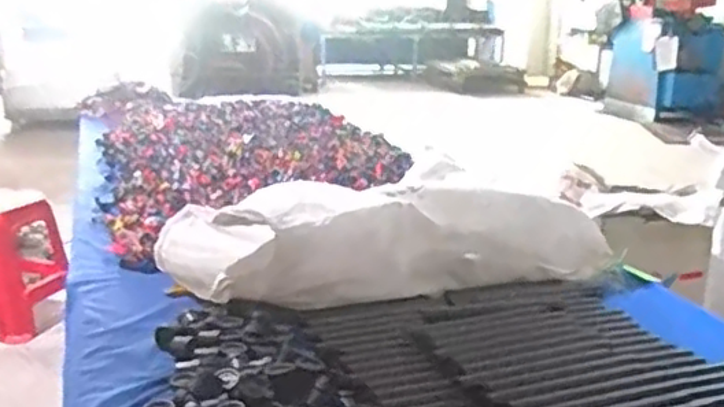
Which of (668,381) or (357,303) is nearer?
(668,381)

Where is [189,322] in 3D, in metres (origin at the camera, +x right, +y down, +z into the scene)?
(-0.264, 0.189, 1.198)

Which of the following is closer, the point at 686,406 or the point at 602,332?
the point at 686,406

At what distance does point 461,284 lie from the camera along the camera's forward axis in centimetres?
131.9

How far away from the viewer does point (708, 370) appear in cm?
98.9

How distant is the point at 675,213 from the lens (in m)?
2.120

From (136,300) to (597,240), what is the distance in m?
0.847

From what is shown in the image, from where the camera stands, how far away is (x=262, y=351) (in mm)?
1084

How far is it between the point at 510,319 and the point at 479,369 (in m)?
0.165

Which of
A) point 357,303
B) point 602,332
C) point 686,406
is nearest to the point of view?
point 686,406

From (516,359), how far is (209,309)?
0.511m

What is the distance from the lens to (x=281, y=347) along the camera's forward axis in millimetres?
1075

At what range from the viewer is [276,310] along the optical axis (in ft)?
4.010

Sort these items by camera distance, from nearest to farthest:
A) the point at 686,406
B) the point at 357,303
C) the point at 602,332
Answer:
the point at 686,406
the point at 602,332
the point at 357,303

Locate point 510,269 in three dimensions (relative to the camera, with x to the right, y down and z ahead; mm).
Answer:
(259, 118, 1328)

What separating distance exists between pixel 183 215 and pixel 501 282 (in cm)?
55.7

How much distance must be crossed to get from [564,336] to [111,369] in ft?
2.092

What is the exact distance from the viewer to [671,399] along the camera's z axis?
89.1cm

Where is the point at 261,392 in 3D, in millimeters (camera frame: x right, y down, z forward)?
(-125, 239, 956)

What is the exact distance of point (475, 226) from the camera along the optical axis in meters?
1.413

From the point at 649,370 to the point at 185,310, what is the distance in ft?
2.324

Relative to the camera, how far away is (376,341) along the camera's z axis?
1.072 metres

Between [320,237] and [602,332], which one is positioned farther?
[320,237]
